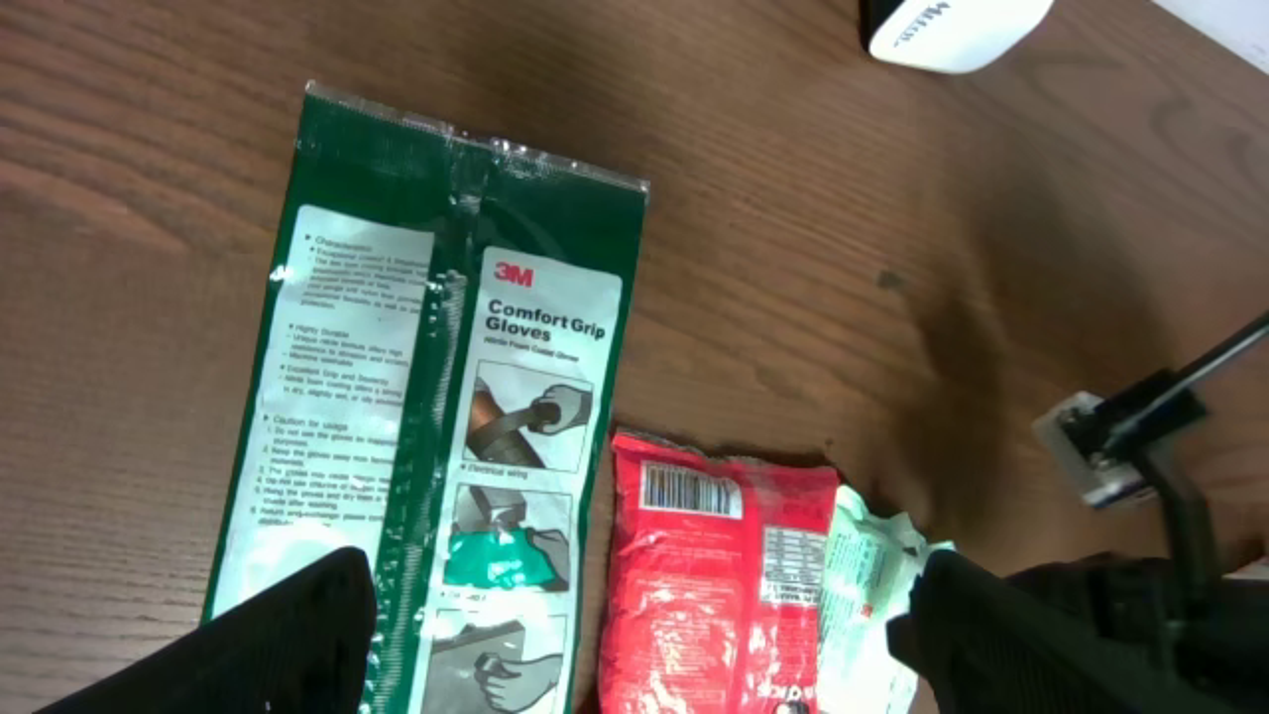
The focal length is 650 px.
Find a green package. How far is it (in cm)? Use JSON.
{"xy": [457, 256], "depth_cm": 25.3}
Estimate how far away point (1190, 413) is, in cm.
24.6
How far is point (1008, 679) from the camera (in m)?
0.072
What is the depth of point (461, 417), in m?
0.247
